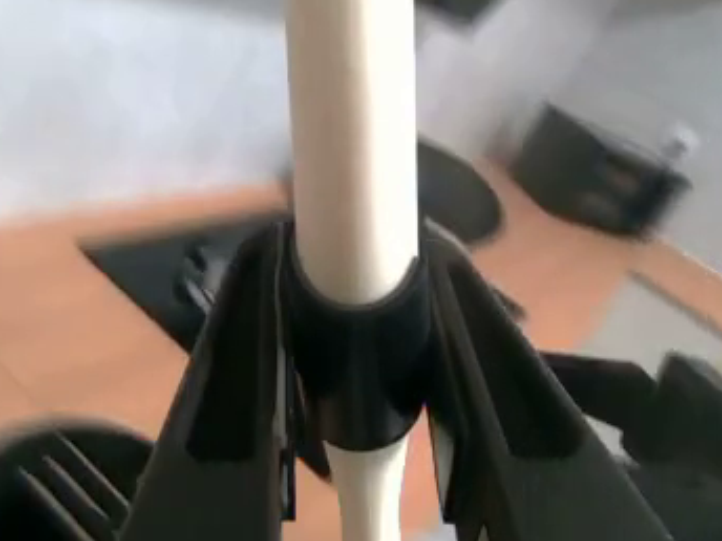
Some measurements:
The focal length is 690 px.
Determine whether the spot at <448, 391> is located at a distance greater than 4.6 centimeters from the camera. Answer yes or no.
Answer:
Yes
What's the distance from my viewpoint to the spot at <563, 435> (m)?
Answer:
0.079 meters
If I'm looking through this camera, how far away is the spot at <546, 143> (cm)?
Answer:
171.6 centimeters
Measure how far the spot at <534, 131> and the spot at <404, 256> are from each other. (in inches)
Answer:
69.0 inches
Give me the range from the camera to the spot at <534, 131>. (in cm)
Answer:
175.5 centimeters
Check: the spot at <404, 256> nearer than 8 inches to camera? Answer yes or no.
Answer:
Yes
